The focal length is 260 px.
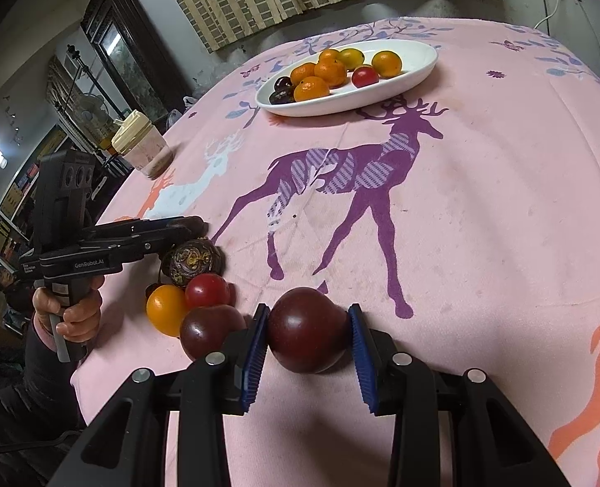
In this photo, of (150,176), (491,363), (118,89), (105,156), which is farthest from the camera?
(105,156)

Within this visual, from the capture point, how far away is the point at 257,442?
10.6 centimetres

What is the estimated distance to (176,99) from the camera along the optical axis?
1.373m

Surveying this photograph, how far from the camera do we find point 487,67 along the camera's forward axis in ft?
0.683

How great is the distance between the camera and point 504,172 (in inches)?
5.17

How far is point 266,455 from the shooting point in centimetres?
10.0

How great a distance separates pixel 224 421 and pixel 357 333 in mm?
99

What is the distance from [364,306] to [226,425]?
10.9 centimetres

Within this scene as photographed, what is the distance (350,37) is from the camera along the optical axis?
1.430 ft

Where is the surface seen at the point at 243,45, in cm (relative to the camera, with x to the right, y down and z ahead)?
(-31.7, -107.2, 105.3)

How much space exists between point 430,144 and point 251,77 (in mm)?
511

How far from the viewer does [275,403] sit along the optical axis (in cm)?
11.8

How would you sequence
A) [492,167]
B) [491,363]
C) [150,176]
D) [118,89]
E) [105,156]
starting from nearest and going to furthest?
[491,363]
[492,167]
[150,176]
[118,89]
[105,156]

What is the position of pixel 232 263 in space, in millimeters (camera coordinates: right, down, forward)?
(-52, 16, 194)

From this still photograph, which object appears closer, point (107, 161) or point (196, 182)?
point (196, 182)

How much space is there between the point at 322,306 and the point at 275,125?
0.262 metres

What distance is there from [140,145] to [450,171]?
0.442 m

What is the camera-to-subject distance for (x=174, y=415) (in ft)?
0.422

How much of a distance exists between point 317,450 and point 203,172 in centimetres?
32.0

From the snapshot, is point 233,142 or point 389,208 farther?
point 233,142

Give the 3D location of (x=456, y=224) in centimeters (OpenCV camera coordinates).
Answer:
(9.3, -1.1, 13.2)

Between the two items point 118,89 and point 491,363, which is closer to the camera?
point 491,363

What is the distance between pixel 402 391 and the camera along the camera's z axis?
0.063 m
